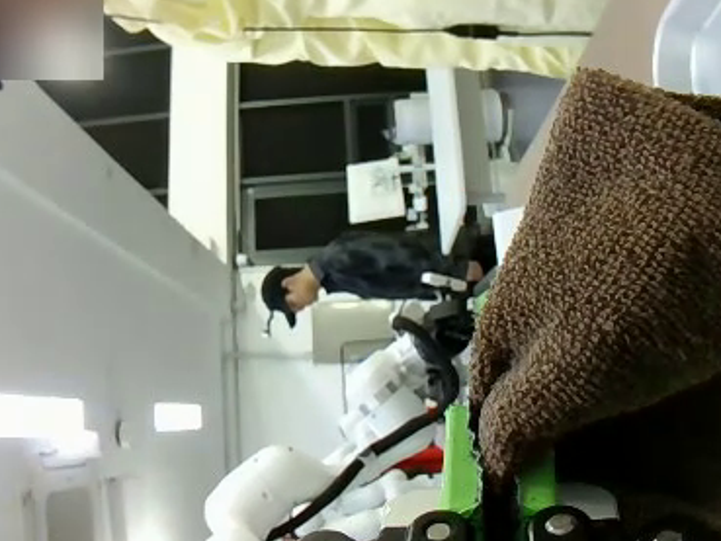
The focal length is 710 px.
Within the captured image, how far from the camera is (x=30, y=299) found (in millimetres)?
2784

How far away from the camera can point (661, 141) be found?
0.316 feet

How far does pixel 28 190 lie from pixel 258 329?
3297 mm

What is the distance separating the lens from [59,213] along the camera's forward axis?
3.129 m

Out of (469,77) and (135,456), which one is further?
(135,456)

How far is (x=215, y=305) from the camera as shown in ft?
18.776

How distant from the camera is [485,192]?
1.998 metres

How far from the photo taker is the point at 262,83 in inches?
240.78

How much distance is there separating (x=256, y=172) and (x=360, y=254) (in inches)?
147.96

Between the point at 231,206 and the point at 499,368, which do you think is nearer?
the point at 499,368

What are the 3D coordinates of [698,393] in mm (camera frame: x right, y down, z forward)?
(61, 23, 117)

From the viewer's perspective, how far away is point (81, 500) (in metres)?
3.000

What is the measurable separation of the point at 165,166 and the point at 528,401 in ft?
19.359

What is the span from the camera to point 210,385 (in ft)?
17.522

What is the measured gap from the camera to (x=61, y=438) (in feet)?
9.545

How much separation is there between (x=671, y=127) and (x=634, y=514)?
6.0cm

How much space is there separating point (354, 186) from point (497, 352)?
5111 millimetres

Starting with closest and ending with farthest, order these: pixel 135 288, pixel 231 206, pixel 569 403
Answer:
1. pixel 569 403
2. pixel 135 288
3. pixel 231 206

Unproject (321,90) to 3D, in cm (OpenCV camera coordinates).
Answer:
(-34.2, -157.2, 610.5)

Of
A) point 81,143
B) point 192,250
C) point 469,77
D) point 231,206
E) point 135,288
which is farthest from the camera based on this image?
point 231,206

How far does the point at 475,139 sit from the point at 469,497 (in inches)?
78.96

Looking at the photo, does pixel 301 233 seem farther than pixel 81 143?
Yes

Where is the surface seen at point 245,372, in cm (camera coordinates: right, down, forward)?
(-96.7, 85.8, 590.8)
